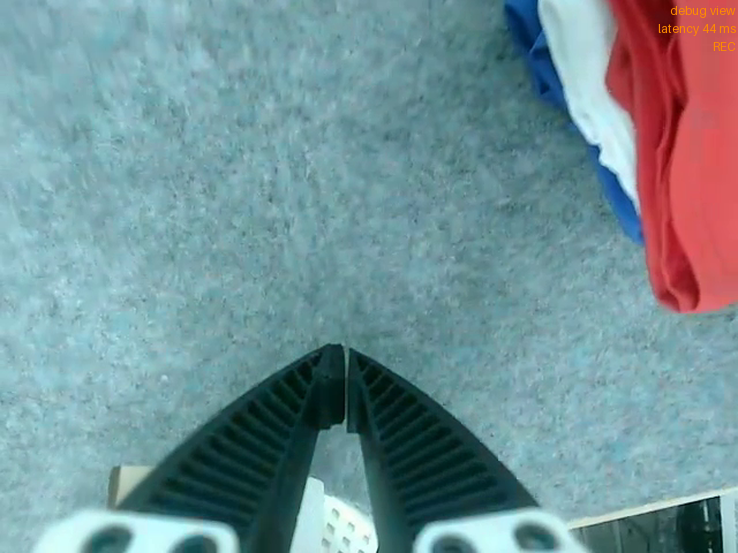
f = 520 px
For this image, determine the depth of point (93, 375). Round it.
~10 inches.
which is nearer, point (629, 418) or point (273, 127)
Point (273, 127).
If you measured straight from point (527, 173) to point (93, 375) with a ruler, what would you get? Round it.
~9 inches.
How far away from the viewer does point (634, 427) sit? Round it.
~10 inches.
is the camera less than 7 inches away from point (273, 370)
No.
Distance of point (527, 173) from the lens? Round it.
~9 inches.
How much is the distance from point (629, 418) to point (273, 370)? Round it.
~7 inches.
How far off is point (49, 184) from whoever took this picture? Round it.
~9 inches.
